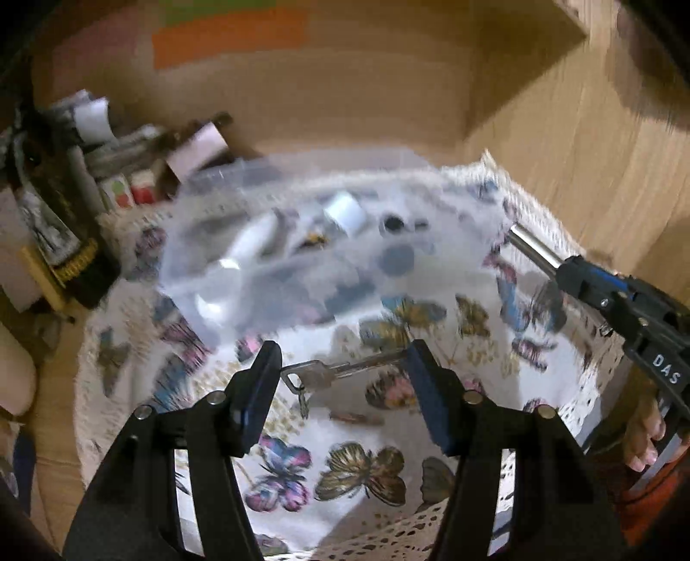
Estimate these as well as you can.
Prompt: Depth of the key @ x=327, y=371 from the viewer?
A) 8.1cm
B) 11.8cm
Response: B)

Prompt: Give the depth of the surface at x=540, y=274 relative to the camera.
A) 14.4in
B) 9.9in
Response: B)

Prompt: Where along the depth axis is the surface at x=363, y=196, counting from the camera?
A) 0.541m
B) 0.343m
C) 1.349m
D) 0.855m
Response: B)

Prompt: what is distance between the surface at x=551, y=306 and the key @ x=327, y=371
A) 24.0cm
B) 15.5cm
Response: A)

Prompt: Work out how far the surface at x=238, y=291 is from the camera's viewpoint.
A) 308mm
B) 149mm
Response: B)

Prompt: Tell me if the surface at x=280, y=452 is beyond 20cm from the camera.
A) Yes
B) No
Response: B)

